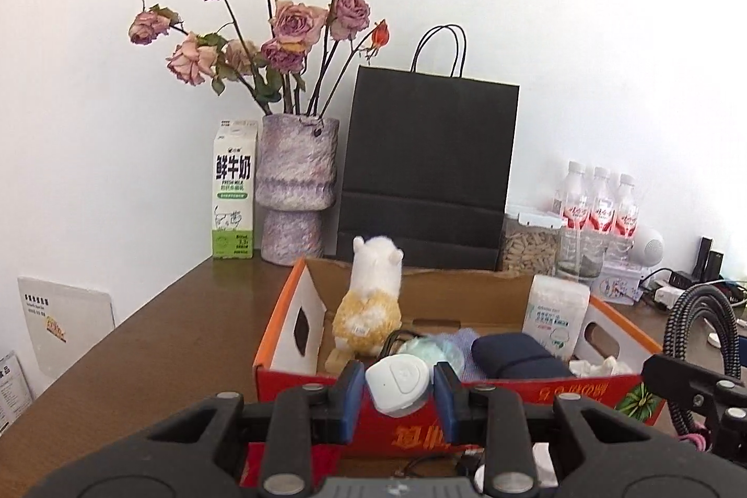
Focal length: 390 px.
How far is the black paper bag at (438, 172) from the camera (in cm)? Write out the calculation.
True span ≈ 24.9 cm
Edge pixels: (344, 162), (508, 180)
Apparent span = √((508 - 344)² + (180 - 162)²) = 165 px
Distance from the camera = focal length × true span / apparent span = 390 × 24.9 / 165 = 58.9 cm
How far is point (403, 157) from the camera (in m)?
0.566
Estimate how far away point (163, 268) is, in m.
0.721
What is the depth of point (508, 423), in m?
0.082
